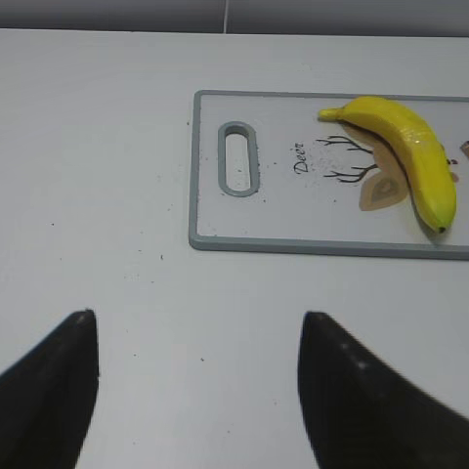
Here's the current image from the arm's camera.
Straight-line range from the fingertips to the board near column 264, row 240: 0.312 m.
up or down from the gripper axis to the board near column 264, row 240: Down.
